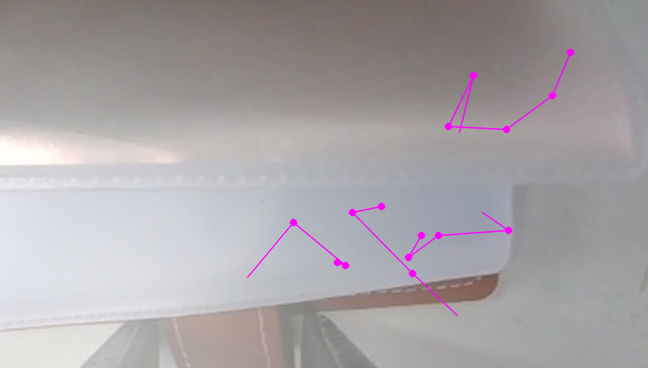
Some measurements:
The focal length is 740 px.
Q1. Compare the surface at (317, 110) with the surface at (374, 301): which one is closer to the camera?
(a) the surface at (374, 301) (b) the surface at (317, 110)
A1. b

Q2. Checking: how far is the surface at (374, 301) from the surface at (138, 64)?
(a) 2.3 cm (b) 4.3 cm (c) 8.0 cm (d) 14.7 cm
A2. c

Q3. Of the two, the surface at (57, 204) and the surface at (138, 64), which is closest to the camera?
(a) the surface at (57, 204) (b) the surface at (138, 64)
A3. b

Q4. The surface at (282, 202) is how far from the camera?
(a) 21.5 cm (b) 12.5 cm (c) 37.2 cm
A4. b

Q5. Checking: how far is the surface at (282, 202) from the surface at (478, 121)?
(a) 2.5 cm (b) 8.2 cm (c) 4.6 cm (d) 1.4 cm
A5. c

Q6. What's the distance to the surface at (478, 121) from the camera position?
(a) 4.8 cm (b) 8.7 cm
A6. b

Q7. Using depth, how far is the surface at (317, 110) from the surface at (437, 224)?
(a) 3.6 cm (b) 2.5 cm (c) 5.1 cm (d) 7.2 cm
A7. c

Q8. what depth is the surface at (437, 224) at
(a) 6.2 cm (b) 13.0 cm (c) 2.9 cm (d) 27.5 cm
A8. b

